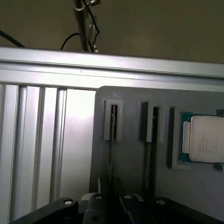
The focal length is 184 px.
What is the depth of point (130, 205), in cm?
9.7
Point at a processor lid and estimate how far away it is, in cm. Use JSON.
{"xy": [208, 138], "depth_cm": 16.5}
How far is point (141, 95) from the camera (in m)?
0.178
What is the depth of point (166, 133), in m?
0.176
